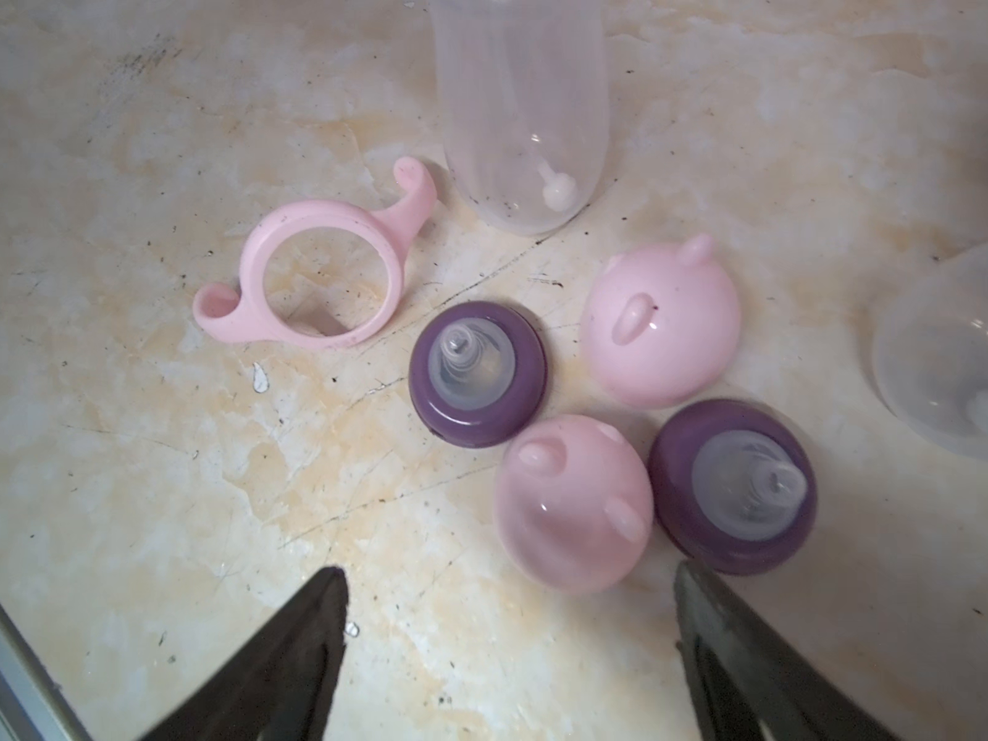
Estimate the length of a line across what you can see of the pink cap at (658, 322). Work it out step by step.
True size ≈ 6.4 cm
Endpoints: (641, 247), (677, 403)
Size in the image = √((677 - 641)² + (403 - 247)²) = 160 px
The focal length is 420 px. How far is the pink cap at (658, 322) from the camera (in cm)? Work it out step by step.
Distance = focal length · true size / size in the image = 420 · 6.4 / 160 = 16.8 cm
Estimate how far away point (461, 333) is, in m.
0.168
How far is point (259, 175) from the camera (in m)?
0.256
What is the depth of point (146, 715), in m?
0.186
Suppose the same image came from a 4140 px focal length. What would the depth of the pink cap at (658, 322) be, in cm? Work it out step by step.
Distance = focal length · true size / size in the image = 4140 · 6.4 / 160 = 165.6 cm
